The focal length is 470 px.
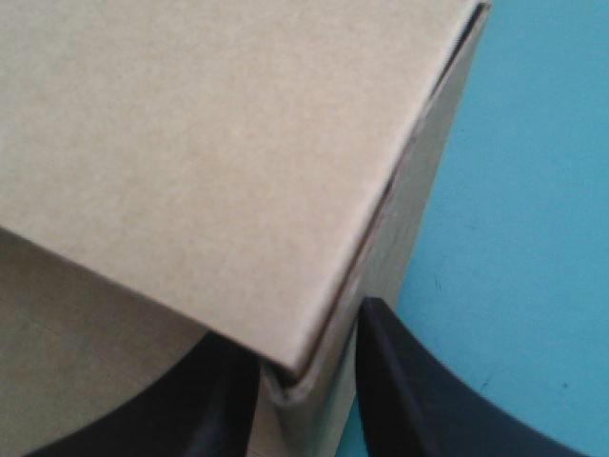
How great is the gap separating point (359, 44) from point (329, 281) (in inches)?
2.01

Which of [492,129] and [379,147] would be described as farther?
[492,129]

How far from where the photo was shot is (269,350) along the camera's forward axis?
0.228 ft

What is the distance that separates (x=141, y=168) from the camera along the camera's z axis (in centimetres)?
8.7

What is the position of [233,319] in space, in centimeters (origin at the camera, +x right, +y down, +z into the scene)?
(-1.1, 1.7, 7.1)

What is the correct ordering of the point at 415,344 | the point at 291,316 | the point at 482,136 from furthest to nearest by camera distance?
the point at 482,136, the point at 415,344, the point at 291,316

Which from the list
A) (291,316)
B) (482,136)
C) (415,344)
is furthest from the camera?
(482,136)

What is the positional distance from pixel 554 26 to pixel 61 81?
0.976 ft

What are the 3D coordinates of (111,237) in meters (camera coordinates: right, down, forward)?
(-0.033, 0.005, 0.080)

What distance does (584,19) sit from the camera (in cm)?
29.2

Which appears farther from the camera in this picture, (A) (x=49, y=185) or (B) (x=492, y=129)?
(B) (x=492, y=129)

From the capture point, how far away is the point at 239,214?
0.265ft

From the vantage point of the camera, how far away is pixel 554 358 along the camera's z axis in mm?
238

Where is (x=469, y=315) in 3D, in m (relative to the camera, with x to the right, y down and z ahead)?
(0.088, 0.058, 0.251)

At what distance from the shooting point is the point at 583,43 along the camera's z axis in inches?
11.32

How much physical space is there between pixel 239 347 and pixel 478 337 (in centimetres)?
19.2

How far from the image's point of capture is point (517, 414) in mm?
233

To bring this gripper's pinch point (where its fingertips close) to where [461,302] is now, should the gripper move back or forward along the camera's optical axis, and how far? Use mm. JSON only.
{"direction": "forward", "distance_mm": 132}

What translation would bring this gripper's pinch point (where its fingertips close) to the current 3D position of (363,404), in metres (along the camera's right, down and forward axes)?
(0.013, 0.013, -0.013)

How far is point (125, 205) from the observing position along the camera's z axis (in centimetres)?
8.3

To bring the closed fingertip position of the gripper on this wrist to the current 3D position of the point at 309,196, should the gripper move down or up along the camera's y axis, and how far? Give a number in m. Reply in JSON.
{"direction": "up", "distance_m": 0.034}

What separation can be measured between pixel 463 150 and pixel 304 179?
220 millimetres

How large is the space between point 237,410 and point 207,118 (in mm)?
56

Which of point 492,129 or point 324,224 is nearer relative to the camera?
point 324,224

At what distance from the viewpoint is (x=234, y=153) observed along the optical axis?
8.7cm

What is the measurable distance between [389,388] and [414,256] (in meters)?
0.187

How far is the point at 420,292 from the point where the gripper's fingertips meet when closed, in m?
0.151
